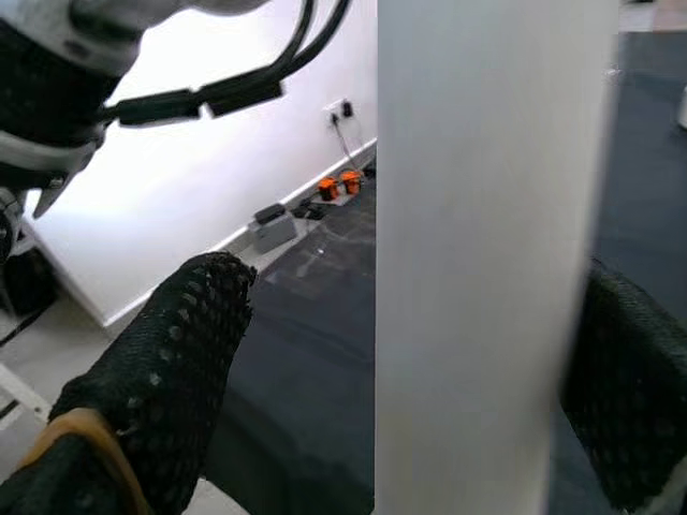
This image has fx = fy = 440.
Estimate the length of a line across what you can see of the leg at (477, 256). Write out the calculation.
True span: about 3.4 cm
Opposite edges: (377, 256), (587, 258)
Span in pixels = sqrt((587 - 377)^2 + (258 - 256)^2) = 210 px
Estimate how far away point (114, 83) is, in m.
0.19
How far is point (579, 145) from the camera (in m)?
0.06
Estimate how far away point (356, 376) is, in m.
0.31
